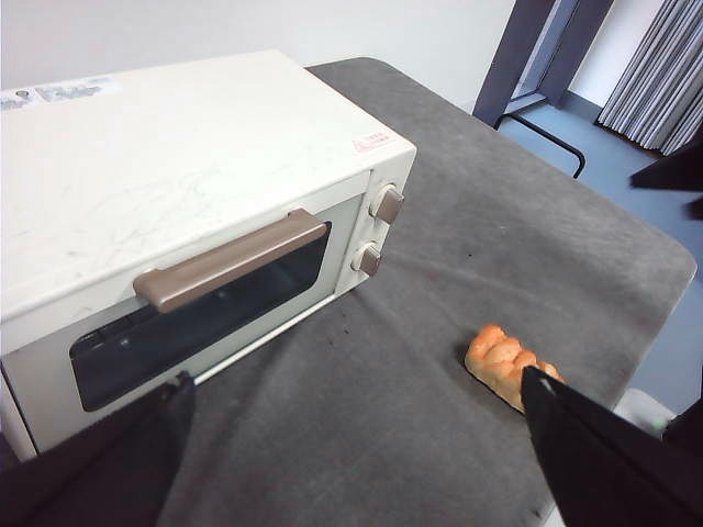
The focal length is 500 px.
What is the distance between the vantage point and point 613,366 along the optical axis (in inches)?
24.03

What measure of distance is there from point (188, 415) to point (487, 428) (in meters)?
0.440

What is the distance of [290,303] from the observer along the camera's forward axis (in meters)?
0.483

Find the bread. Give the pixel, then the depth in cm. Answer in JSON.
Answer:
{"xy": [505, 366], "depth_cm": 51.7}

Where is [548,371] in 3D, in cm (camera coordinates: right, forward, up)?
(19.4, 51.4, -11.1)

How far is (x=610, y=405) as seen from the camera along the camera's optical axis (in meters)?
0.563

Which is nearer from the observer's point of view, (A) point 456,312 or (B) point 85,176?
(B) point 85,176

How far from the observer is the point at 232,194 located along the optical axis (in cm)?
35.0

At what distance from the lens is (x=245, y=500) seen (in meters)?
0.402

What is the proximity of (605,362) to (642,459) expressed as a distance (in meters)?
0.600

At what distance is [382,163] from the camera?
0.434 metres

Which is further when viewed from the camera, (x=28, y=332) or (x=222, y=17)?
(x=222, y=17)

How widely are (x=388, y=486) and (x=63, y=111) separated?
15.75 inches

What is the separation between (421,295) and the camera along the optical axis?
0.623m

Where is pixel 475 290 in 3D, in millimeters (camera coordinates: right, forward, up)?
(151, 653, -34)

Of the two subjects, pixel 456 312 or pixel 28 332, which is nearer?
pixel 28 332

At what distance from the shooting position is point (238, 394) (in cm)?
46.6

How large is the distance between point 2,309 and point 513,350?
1.462 ft
